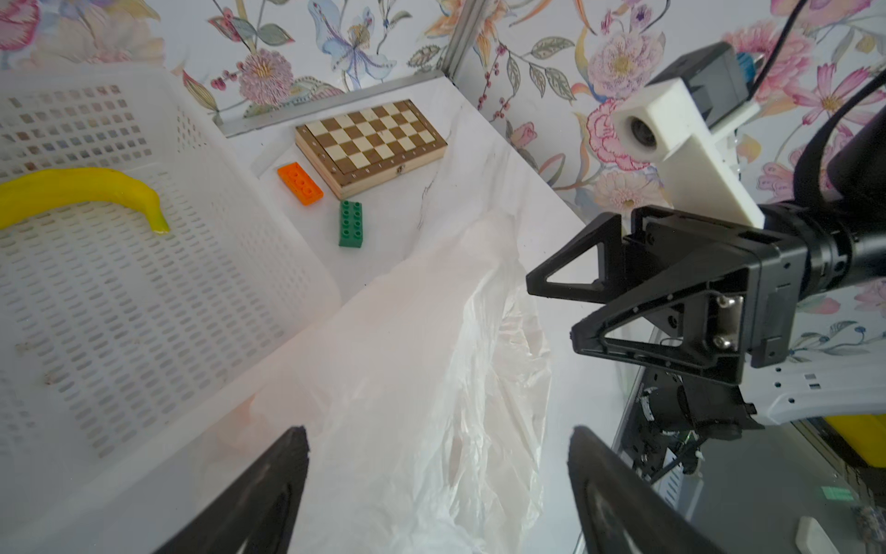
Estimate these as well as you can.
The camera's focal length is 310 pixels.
> Range to the banana? I need it in cm. Reply in plain English.
33.5 cm, roughly.
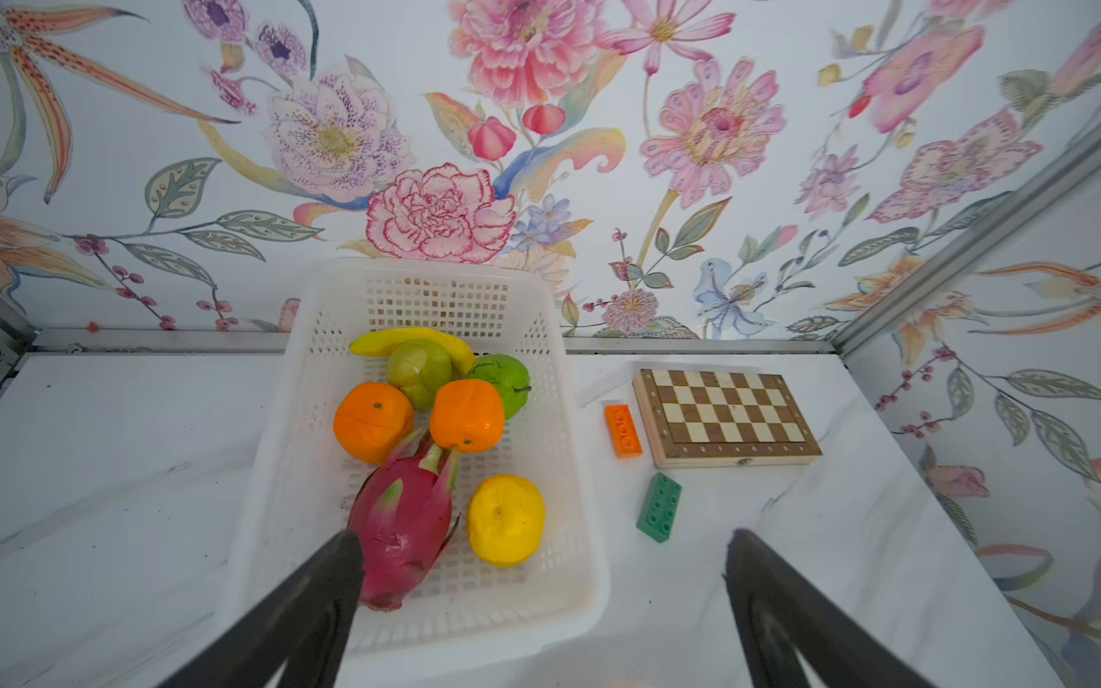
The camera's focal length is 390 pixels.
> Range to the dragon fruit at (399, 519)? I need it in cm. Reply in plain English.
30.5 cm, roughly.
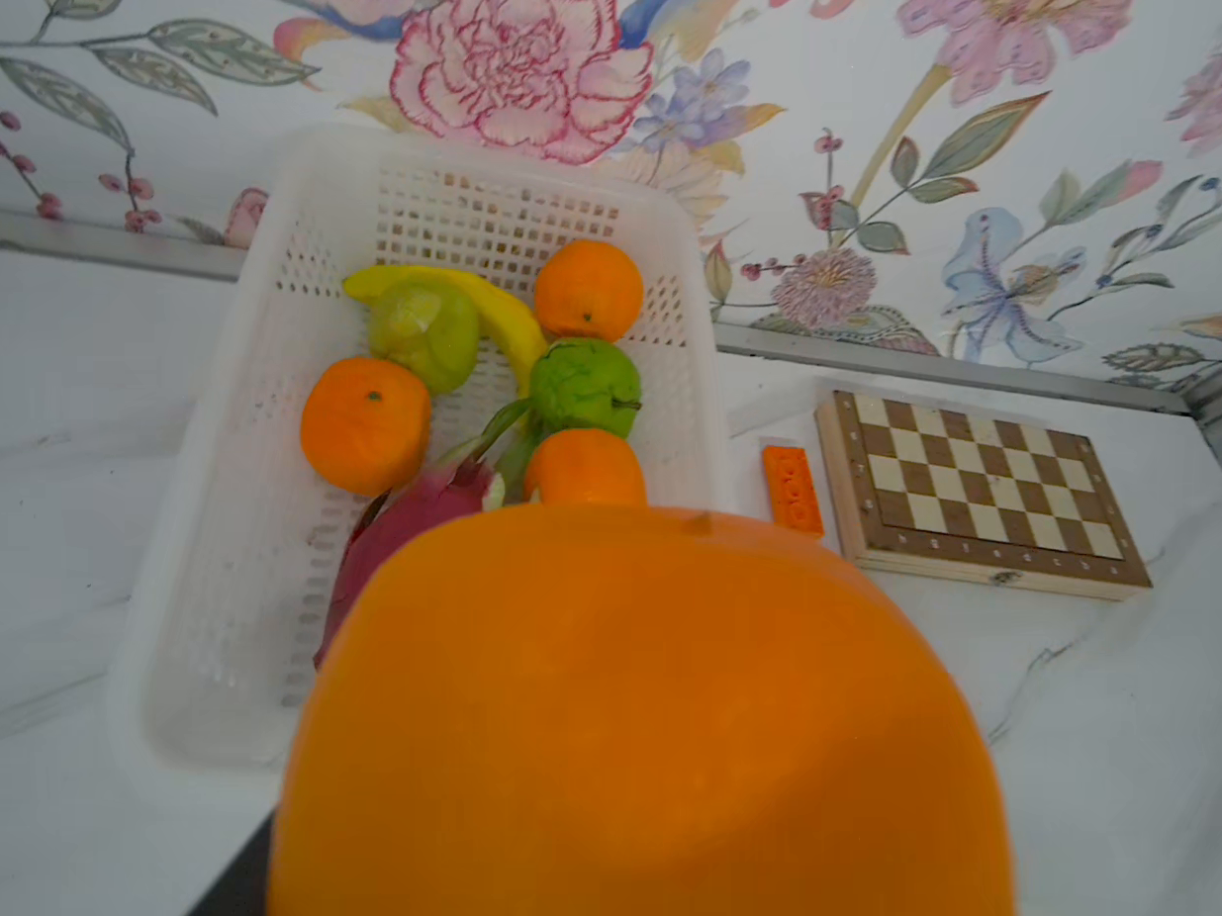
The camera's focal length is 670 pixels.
> Range to the banana? I need it in cm. Reply in plain English.
45.6 cm, roughly.
